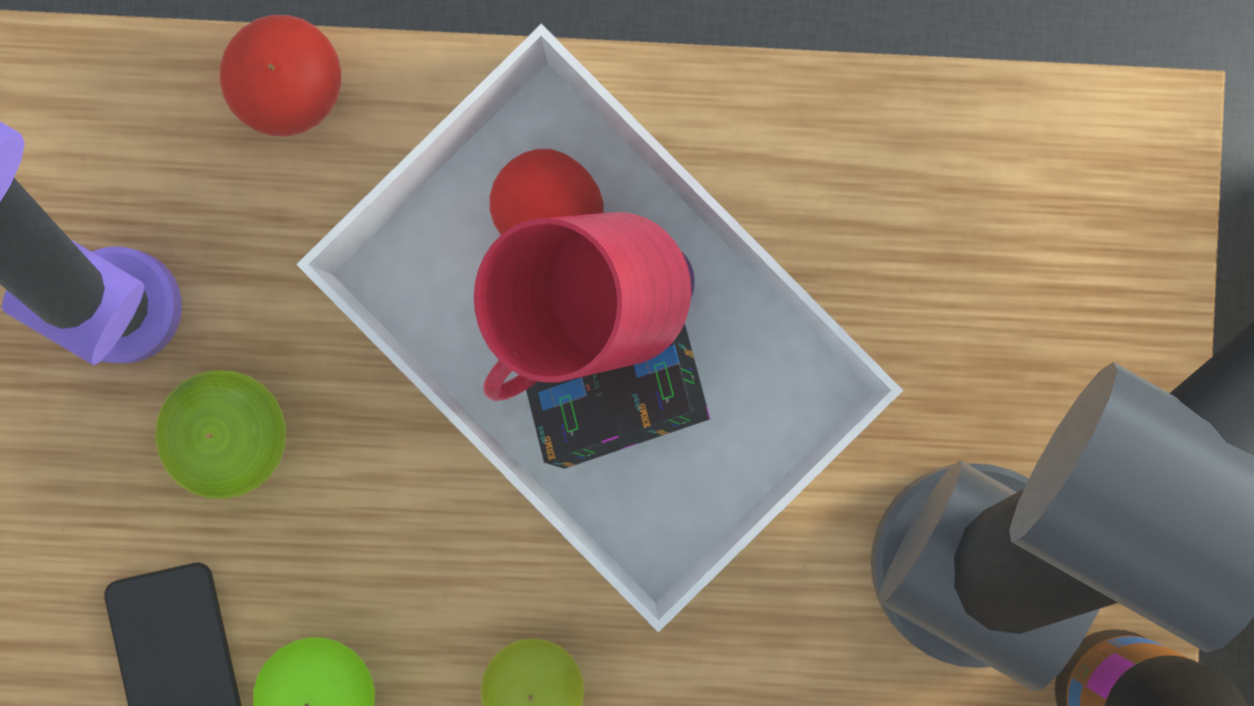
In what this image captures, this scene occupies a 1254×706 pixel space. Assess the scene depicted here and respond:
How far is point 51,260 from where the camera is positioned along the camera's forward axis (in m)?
1.184

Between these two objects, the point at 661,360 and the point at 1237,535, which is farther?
the point at 661,360

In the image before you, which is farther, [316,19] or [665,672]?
[316,19]

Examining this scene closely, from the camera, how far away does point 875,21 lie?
213.6 centimetres

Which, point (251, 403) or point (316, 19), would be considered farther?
point (316, 19)

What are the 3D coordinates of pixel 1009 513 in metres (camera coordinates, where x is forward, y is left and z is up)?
(1.247, -0.200, -0.084)

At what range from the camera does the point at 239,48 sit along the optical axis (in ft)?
4.756

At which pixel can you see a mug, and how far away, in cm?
[573,298], 142.1 cm

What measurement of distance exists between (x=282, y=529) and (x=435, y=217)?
21.9 cm

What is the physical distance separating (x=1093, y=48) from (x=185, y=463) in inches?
40.66

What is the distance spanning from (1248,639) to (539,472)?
89.0 cm

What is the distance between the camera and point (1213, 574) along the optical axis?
3.495 feet

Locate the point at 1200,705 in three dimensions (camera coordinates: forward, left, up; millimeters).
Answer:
(1278, -307, -189)

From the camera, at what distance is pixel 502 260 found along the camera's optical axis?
1.351 m

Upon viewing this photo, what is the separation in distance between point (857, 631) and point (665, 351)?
0.774 feet

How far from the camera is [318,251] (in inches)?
54.69

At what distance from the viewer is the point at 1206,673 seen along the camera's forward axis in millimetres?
1312

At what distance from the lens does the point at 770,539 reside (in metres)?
1.507
